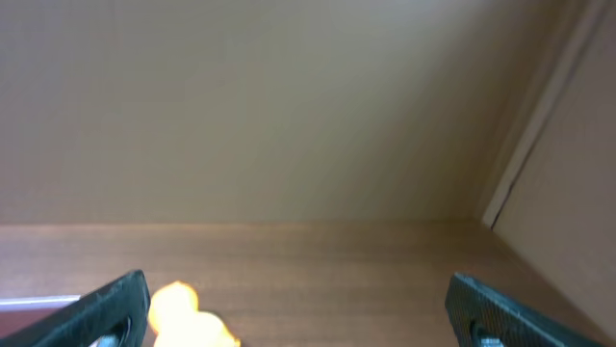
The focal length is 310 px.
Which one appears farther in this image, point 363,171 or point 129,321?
point 363,171

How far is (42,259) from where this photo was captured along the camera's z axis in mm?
524

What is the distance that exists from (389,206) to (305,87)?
1.095 ft

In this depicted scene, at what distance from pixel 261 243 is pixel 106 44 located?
0.43 m

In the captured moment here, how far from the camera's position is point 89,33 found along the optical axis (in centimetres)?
47.4

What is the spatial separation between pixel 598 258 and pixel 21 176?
1006mm

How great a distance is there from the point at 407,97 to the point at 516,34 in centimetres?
22.5

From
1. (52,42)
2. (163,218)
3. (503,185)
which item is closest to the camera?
(52,42)

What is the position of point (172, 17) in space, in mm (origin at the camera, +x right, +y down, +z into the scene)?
(-205, -240, 480)

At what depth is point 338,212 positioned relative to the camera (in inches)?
27.33

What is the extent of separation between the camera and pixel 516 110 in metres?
0.64

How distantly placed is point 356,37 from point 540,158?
442mm

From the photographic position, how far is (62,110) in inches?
20.43

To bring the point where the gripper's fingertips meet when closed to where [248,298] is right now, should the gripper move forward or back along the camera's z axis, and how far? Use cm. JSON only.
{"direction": "forward", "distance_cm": 39.4}

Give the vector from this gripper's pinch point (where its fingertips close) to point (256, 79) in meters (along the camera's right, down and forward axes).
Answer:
(-0.084, -0.196, 0.445)

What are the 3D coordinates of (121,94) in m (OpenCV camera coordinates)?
(-0.308, -0.130, 0.521)

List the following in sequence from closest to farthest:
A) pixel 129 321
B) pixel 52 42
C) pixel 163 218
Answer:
pixel 129 321 < pixel 52 42 < pixel 163 218

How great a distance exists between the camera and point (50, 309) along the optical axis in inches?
13.97

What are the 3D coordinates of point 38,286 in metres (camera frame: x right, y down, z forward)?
(-0.408, 0.174, 0.472)

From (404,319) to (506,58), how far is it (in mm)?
511

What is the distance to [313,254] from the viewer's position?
594mm

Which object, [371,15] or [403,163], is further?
[403,163]

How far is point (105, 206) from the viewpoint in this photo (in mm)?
606

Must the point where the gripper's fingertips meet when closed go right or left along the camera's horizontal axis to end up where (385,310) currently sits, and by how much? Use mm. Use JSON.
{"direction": "right", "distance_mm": 126}

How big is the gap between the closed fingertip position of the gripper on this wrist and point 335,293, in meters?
0.45

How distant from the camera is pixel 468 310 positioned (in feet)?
0.28
